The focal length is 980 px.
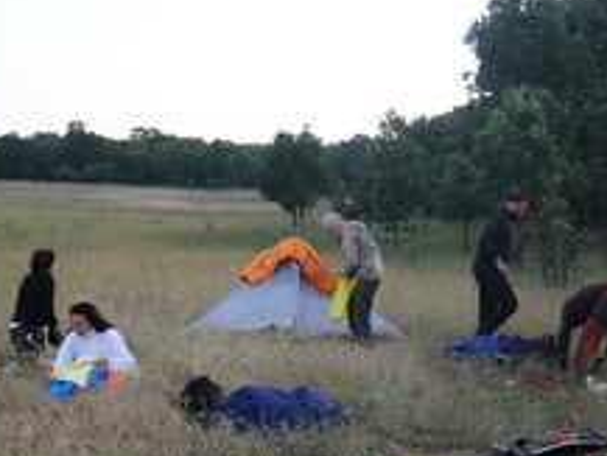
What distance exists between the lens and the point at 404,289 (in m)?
16.9

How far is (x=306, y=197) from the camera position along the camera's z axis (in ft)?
160

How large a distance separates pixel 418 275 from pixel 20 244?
55.4 ft

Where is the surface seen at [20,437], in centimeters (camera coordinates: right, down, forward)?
(-148, 110, 503)

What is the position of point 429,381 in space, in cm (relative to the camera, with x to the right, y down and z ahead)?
(116, 141, 884)

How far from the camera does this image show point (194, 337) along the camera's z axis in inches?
444

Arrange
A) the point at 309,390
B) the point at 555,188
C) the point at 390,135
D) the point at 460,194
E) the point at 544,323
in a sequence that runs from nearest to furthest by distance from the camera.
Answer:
the point at 309,390 < the point at 544,323 < the point at 555,188 < the point at 460,194 < the point at 390,135

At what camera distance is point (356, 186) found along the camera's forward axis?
40519 mm

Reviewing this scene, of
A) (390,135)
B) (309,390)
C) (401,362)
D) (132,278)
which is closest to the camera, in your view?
(309,390)

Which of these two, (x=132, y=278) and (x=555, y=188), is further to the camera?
(x=555, y=188)

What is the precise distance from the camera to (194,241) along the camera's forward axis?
40.7 metres

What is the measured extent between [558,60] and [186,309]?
83.7 ft

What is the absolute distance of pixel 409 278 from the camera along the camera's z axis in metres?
19.7

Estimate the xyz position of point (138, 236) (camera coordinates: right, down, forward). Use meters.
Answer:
(-6.85, 0.41, 40.83)

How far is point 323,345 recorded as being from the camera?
34.3 feet

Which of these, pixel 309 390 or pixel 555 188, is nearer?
pixel 309 390

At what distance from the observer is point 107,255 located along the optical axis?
24091 mm

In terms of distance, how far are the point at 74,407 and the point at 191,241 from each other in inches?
1333

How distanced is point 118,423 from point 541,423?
3325 mm

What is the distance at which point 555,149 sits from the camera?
28.5 m

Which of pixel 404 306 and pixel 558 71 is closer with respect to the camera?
pixel 404 306

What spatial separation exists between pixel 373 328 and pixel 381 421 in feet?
16.1

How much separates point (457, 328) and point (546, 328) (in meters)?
1.38
